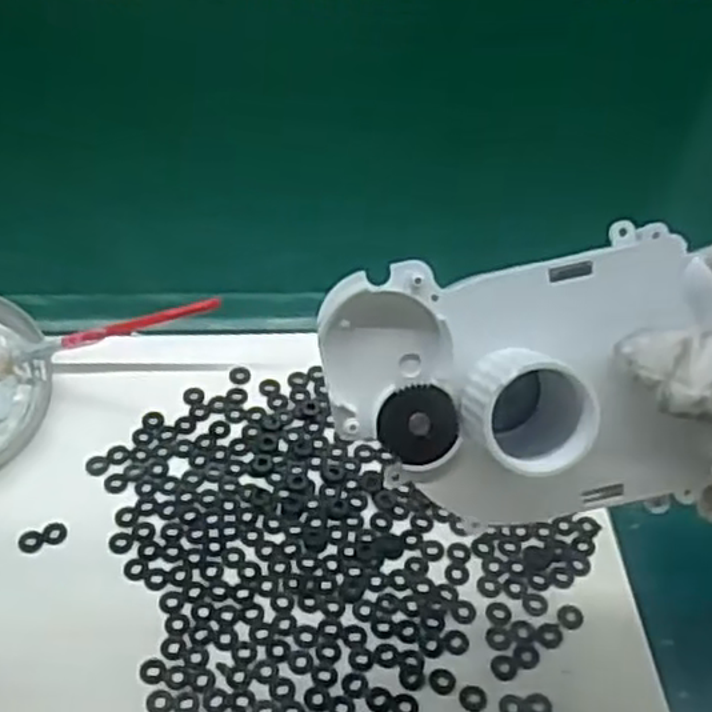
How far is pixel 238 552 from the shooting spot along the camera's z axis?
1.226ft

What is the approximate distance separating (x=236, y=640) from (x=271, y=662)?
0.056ft

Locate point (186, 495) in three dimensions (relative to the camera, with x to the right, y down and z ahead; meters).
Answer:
(-0.078, 0.064, 0.392)

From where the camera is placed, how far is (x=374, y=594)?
36.5 cm

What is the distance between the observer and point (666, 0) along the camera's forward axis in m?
0.90

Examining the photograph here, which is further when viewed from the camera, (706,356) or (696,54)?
(696,54)

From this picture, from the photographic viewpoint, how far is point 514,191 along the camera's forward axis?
1005 mm

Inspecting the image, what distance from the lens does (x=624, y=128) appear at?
94.7 cm

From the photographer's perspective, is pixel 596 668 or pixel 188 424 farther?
pixel 188 424

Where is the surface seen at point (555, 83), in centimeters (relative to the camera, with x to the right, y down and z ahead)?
(21.0, -28.6, 96.5)

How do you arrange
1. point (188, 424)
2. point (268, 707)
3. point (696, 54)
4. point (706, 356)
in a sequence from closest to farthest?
1. point (706, 356)
2. point (268, 707)
3. point (188, 424)
4. point (696, 54)

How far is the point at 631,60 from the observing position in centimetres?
92.8

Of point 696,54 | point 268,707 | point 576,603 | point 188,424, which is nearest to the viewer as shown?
point 268,707

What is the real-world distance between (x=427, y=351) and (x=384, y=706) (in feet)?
0.58

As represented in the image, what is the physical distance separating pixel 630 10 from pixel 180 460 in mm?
732

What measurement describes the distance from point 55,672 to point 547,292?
0.24m

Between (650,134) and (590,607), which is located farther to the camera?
(650,134)

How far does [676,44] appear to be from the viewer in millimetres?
900

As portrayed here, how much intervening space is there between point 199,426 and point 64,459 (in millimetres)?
65

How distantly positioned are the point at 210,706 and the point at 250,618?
1.59 inches

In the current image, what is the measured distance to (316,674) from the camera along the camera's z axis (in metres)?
0.34

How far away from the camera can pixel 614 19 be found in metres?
0.92

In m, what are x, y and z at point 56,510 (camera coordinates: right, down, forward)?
(-0.135, 0.070, 0.383)
